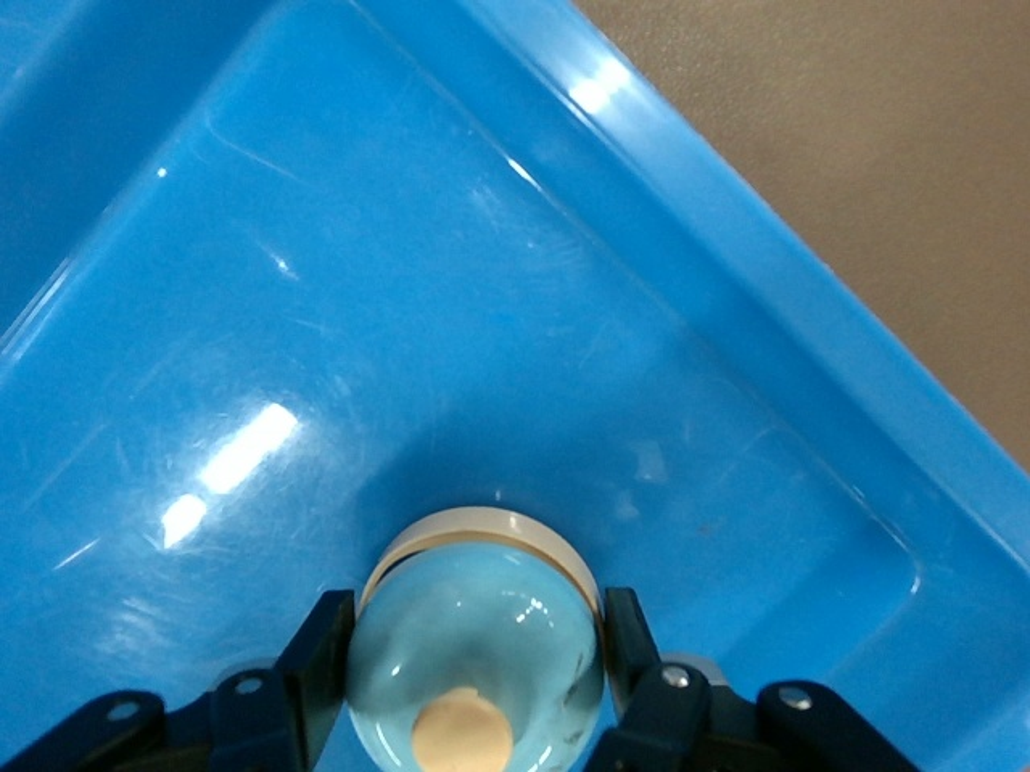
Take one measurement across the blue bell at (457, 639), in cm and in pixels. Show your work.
Actual span ~ 5.5 cm
Edge pixels: (351, 639), (604, 639)
Apparent span = 604 - 351 = 253 px
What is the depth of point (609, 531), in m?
0.16
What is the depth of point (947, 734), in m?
0.14
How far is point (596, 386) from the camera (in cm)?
15.7
